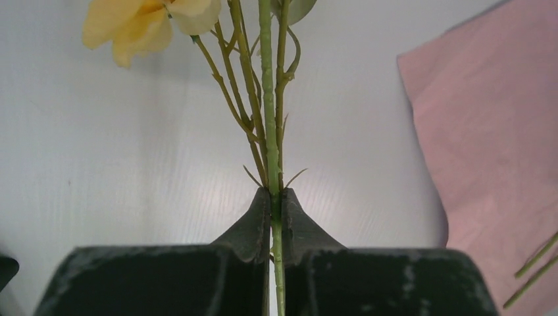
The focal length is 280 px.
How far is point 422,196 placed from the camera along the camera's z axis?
27.9cm

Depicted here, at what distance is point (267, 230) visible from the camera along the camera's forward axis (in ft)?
0.299

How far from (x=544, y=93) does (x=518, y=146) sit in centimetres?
5.3

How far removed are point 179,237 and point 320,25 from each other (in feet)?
0.612

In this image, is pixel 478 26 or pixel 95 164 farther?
pixel 478 26

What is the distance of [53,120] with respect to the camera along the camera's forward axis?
0.165 metres

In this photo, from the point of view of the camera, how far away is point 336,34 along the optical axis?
7.50 inches

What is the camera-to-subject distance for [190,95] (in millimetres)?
181

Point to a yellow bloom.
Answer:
(141, 26)

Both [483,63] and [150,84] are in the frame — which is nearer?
[150,84]

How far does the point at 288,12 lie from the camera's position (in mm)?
141

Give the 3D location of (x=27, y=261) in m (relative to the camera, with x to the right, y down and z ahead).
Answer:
(-0.176, 0.071, 0.195)

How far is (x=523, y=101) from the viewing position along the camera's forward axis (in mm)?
261

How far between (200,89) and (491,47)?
0.233 metres

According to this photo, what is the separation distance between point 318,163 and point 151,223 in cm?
13.7

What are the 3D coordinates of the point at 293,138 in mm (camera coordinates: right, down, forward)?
(10, -15, 213)

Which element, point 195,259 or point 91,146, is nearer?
point 195,259

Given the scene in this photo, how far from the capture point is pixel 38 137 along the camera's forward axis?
0.547ft
